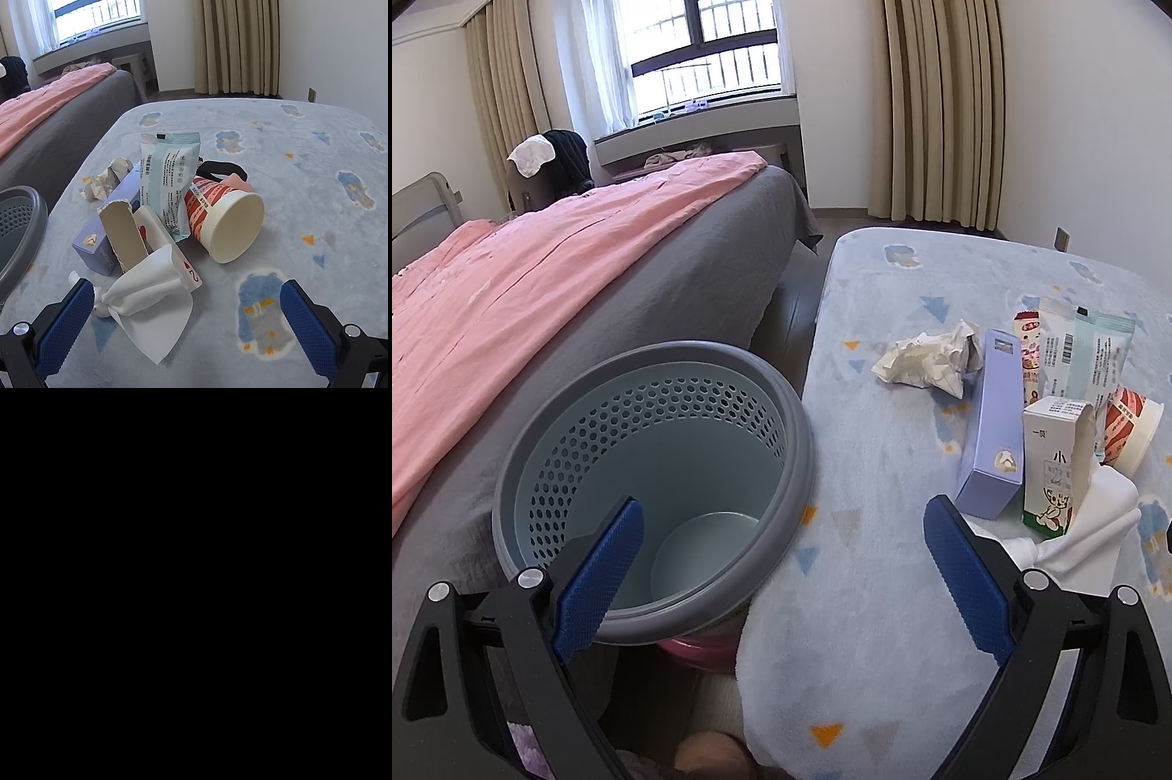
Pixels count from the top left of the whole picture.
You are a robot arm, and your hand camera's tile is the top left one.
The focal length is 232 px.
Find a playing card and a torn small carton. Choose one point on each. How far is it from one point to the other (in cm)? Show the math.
Playing card: pixel (191, 271), depth ≈ 19.8 cm
Torn small carton: pixel (122, 235), depth ≈ 18.3 cm
Gap across the image ≈ 6.4 cm
Depth gap = 19.8 - 18.3 = 1.5 cm
Total distance = √(gap across the image² + depth gap²) = √(6.4² + 1.5²) = 6.6 cm
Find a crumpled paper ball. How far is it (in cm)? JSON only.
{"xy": [106, 182], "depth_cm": 27.5}
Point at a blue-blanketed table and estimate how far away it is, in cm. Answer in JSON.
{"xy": [319, 197], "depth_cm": 27.4}
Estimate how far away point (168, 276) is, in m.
0.17
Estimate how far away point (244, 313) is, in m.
0.19
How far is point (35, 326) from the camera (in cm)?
6.5
